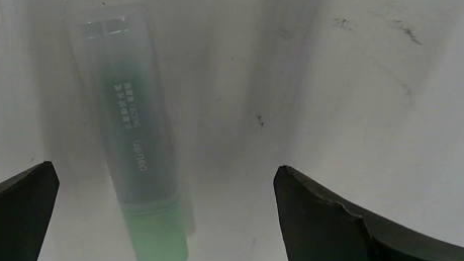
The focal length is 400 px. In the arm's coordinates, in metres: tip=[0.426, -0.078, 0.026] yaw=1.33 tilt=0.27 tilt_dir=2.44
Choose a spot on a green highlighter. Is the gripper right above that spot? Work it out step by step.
Green highlighter: pixel (132, 180)
Going straight down, the gripper lands at: (164, 166)
Error right in the image ≈ -0.013 m
Error up in the image ≈ -0.003 m
Image right, in the arm's axes = (cos(yaw), sin(yaw)) = (cos(1.33), sin(1.33)) = (0.238, 0.971)
Image up, in the arm's axes = (-sin(yaw), cos(yaw)) = (-0.971, 0.238)
Move = error right × image right + error up × image up = -0.013 × (0.238, 0.971) + (-0.003) × (-0.971, 0.238) = (0.000, -0.013) m
New position = tip + move = (0.426, -0.078) + (0.000, -0.013) = (0.426, -0.091) m
Length of the move = √(0.000² + (-0.013)²) = 0.013 m
Lined up (within 0.02 m)? 0.013 < 0.02, so yes
